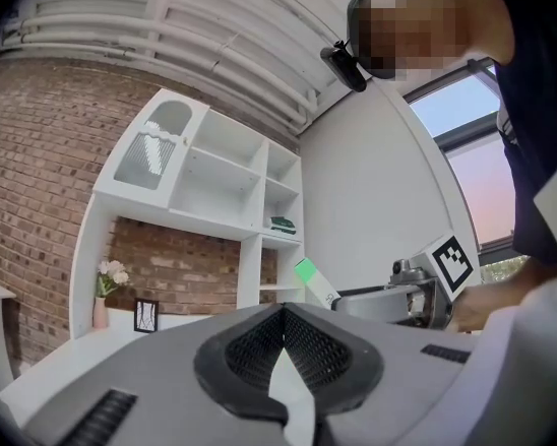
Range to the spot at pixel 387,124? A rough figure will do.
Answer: From the lens, the spot at pixel 387,124 is about 91 centimeters away.
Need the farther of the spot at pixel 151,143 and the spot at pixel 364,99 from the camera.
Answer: From the camera's viewpoint, the farther of the spot at pixel 151,143 and the spot at pixel 364,99 is the spot at pixel 364,99.
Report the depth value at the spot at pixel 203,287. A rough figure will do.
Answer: The range from the camera to the spot at pixel 203,287 is 80 centimeters.
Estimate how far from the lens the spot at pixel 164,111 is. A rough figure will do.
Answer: From the viewpoint of this photo, the spot at pixel 164,111 is 58 centimeters away.
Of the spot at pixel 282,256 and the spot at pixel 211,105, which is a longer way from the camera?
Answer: Given the spot at pixel 282,256 and the spot at pixel 211,105, the farther one from the lens is the spot at pixel 211,105.
